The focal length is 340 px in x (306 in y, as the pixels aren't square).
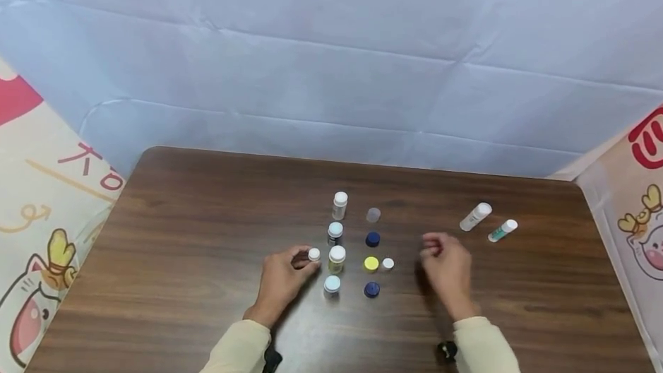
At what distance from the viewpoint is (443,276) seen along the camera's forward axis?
19.87 inches

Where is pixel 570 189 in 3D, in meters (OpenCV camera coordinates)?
(0.552, 0.008, 0.753)

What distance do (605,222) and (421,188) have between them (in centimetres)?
38.1

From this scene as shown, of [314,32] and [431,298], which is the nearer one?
[314,32]

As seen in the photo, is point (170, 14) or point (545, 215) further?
point (545, 215)

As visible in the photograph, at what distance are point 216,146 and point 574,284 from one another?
2.629ft

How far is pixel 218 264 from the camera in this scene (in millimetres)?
640

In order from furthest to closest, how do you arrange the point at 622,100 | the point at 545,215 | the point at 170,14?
the point at 545,215
the point at 622,100
the point at 170,14

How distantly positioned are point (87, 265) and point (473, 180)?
32.17 inches

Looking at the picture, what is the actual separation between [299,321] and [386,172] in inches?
16.44

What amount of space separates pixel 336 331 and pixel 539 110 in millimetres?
537

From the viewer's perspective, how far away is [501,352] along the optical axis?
0.43 m

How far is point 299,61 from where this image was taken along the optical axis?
0.49 m

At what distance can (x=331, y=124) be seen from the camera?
2.136 ft

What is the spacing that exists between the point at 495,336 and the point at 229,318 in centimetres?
41.8

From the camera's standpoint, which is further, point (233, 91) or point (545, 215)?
point (545, 215)

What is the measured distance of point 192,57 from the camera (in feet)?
1.68

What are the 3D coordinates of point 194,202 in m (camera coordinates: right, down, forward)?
(-0.290, 0.037, 0.738)

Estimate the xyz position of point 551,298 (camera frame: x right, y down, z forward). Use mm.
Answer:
(412, 233, 627)

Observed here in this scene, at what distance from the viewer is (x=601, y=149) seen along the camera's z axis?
2.100 ft

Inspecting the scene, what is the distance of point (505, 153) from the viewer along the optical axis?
2.258 ft

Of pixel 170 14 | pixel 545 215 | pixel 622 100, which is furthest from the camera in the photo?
pixel 545 215

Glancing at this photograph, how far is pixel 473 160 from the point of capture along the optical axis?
74.1 centimetres
